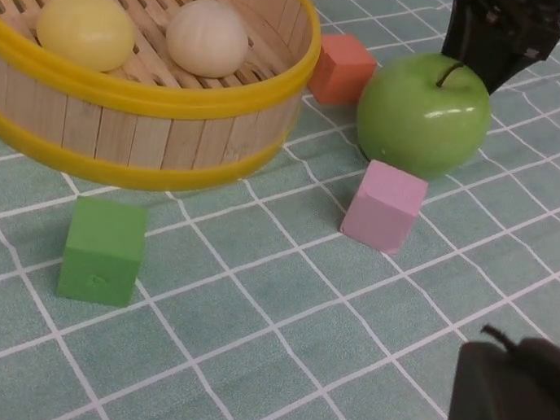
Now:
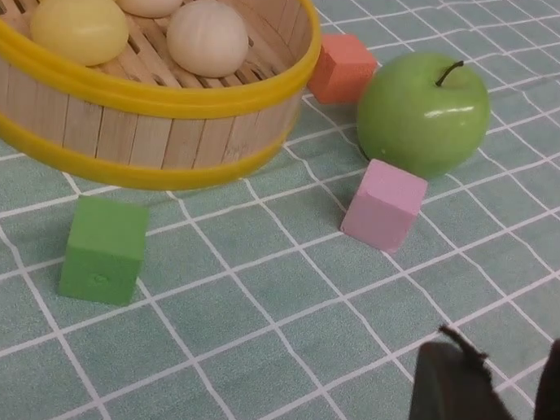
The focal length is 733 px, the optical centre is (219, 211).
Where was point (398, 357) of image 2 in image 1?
[398, 359]
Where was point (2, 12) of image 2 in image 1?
[1, 12]
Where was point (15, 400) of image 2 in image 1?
[13, 401]
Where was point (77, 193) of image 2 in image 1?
[76, 193]
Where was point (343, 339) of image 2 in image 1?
[342, 340]
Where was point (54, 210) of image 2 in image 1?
[53, 210]
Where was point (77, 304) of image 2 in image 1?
[76, 305]
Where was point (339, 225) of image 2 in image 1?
[339, 226]
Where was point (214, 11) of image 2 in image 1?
[214, 12]
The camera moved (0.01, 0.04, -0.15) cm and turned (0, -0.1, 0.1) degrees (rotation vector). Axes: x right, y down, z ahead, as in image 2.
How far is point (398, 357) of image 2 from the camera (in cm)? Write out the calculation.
In image 1: (398, 359)
Lens distortion: small
Without the rotation = (398, 359) rotated by (0, 0.1, -0.1) degrees = (400, 359)
Shift in x = 400 - 398 = 2 px, too small to triangulate
Estimated depth ≈ 36.4 cm
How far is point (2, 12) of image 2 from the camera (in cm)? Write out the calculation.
In image 1: (1, 12)
Lens distortion: small
Without the rotation = (1, 12) rotated by (0, 0.1, -0.1) degrees = (2, 12)
Shift in x = 2 - 2 = 0 px, too small to triangulate
Estimated depth ≈ 45.3 cm
